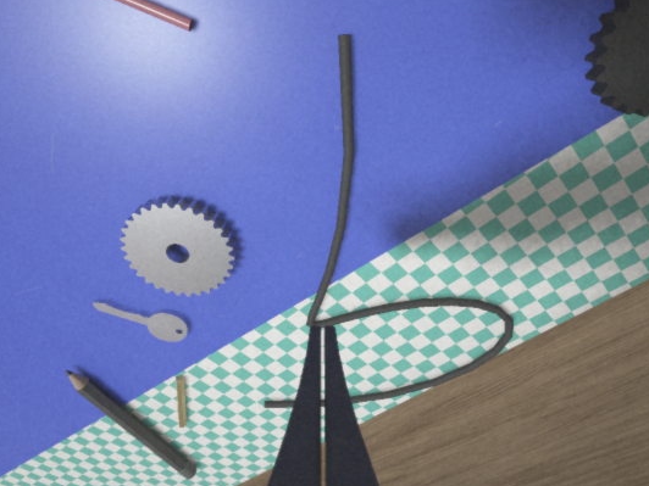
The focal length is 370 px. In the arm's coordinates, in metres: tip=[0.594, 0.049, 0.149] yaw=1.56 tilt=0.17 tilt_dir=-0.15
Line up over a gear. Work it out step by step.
Gear: pixel (183, 229)
Going straight down, the gripper lands at: (325, 232)
Offset right in the picture ≈ -0.069 m
Offset up in the picture ≈ 0.007 m
Picture right, in the arm's axes = (cos(yaw), sin(yaw)) = (cos(1.56), sin(1.56)) = (0.011, 1.000)
Picture up, in the arm's axes = (-sin(yaw), cos(yaw)) = (-1.000, 0.011)
Move = offset right · picture right + offset up · picture up = -0.069 · (0.011, 1.000) + 0.007 · (-1.000, 0.011) = (-0.008, -0.069) m
New position = tip + move = (0.594, 0.049) + (-0.008, -0.069) = (0.586, -0.020) m
Distance to move = √((-0.008)² + (-0.069)²) = 0.069 m
Already lined up (within 0.02 m)? 0.069 ≥ 0.02, so no
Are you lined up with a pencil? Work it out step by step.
Pencil: pixel (132, 424)
Going straight down, the gripper lands at: (325, 232)
Offset right in the picture ≈ -0.138 m
Offset up in the picture ≈ -0.158 m
Picture right, in the arm's axes = (cos(yaw), sin(yaw)) = (cos(1.56), sin(1.56)) = (0.011, 1.000)
Picture up, in the arm's axes = (-sin(yaw), cos(yaw)) = (-1.000, 0.011)
Move = offset right · picture right + offset up · picture up = -0.138 · (0.011, 1.000) + (-0.158) · (-1.000, 0.011) = (0.156, -0.140) m
New position = tip + move = (0.594, 0.049) + (0.156, -0.140) = (0.750, -0.091) m
Distance to move = √(0.156² + (-0.140)²) = 0.210 m
Lined up (within 0.02 m)? 0.210 ≥ 0.02, so no
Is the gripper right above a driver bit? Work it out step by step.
Driver bit: pixel (181, 401)
Going straight down, the gripper lands at: (325, 232)
Offset right in the picture ≈ -0.100 m
Offset up in the picture ≈ -0.135 m
Picture right, in the arm's axes = (cos(yaw), sin(yaw)) = (cos(1.56), sin(1.56)) = (0.011, 1.000)
Picture up, in the arm's axes = (-sin(yaw), cos(yaw)) = (-1.000, 0.011)
Move = offset right · picture right + offset up · picture up = -0.100 · (0.011, 1.000) + (-0.135) · (-1.000, 0.011) = (0.134, -0.101) m
New position = tip + move = (0.594, 0.049) + (0.134, -0.101) = (0.728, -0.052) m
Distance to move = √(0.134² + (-0.101)²) = 0.168 m
Lined up (within 0.02 m)? 0.168 ≥ 0.02, so no
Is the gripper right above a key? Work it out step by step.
Key: pixel (155, 322)
Going straight down, the gripper lands at: (325, 232)
Offset right in the picture ≈ -0.100 m
Offset up in the picture ≈ -0.060 m
Picture right, in the arm's axes = (cos(yaw), sin(yaw)) = (cos(1.56), sin(1.56)) = (0.011, 1.000)
Picture up, in the arm's axes = (-sin(yaw), cos(yaw)) = (-1.000, 0.011)
Move = offset right · picture right + offset up · picture up = -0.100 · (0.011, 1.000) + (-0.060) · (-1.000, 0.011) = (0.059, -0.101) m
New position = tip + move = (0.594, 0.049) + (0.059, -0.101) = (0.653, -0.052) m
Distance to move = √(0.059² + (-0.101)²) = 0.117 m
Lined up (within 0.02 m)? 0.117 ≥ 0.02, so no
